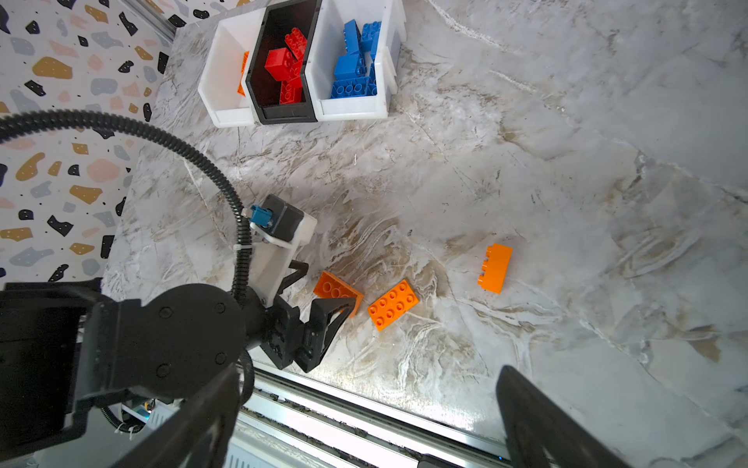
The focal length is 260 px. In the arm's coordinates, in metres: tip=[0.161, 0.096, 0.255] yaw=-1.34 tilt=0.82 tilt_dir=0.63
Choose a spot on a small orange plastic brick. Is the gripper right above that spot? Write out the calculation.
Small orange plastic brick: pixel (398, 301)
Going straight down, the gripper lands at: (445, 331)
Offset right in the image: about -0.054 m
Offset up in the image: about 0.033 m
Image right, in the arm's axes = (cos(yaw), sin(yaw)) = (cos(-1.34), sin(-1.34)) = (0.229, -0.973)
Image up, in the arm's axes = (-sin(yaw), cos(yaw)) = (0.973, 0.229)
Move = offset right * image right + offset up * image up = -0.054 * (0.229, -0.973) + 0.033 * (0.973, 0.229) = (0.020, 0.060) m
Target = tip + move = (0.161, 0.096) + (0.020, 0.060) = (0.181, 0.156) m
Length of the move = sqrt(0.020^2 + 0.060^2) = 0.063 m
Lined up (within 0.02 m)? 0.063 >= 0.02, so no
